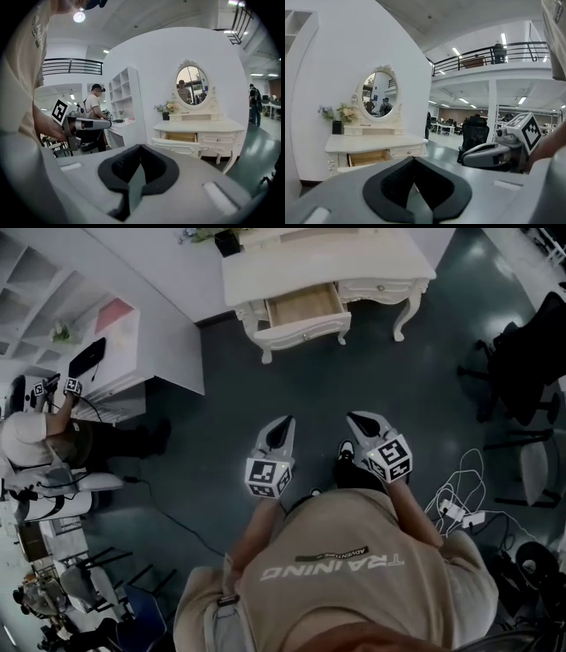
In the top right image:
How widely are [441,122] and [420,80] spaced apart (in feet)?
18.70

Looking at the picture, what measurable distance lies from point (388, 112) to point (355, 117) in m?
0.43

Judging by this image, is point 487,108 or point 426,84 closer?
point 426,84

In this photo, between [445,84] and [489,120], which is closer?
[489,120]

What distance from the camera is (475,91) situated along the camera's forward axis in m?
4.16

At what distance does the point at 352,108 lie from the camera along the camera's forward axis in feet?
2.50

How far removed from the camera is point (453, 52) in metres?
5.13

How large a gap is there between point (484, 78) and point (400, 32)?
2.92 meters

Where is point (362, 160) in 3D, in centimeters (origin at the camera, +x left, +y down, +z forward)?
(50.3, 40.4, 57.7)

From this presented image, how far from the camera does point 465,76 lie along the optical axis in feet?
10.71

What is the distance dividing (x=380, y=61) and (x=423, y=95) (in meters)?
0.90

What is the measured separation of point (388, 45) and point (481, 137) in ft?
7.11

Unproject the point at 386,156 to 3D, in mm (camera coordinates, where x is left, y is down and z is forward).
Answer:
(333, 399, 693)

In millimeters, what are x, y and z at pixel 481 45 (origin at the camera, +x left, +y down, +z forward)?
(-3307, -3736, 4086)

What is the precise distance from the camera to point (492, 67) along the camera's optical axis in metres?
2.53

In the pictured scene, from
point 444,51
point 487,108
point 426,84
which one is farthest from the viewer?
point 487,108

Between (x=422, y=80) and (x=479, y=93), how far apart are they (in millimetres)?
4127

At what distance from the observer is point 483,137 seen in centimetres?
153.8

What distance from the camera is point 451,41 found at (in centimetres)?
437.1

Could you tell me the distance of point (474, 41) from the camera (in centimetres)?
394.3

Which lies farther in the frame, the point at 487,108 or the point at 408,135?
the point at 487,108

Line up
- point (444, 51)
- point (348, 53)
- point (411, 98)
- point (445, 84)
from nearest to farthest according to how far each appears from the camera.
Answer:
point (348, 53) < point (411, 98) < point (445, 84) < point (444, 51)

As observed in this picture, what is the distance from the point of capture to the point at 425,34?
14.199 feet
